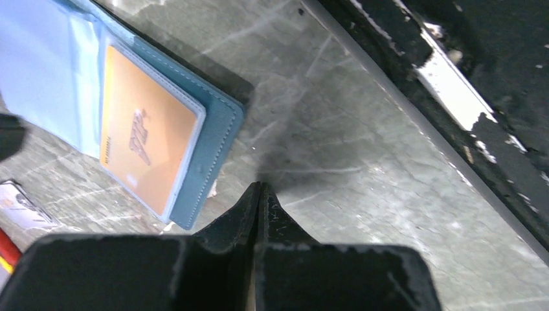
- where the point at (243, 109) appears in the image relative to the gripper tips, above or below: above
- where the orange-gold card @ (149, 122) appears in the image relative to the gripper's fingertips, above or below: above
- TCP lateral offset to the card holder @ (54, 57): 10.6 cm to the left
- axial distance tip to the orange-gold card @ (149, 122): 1.7 cm
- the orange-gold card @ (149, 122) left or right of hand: left
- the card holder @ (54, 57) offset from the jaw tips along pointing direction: 4.6 cm
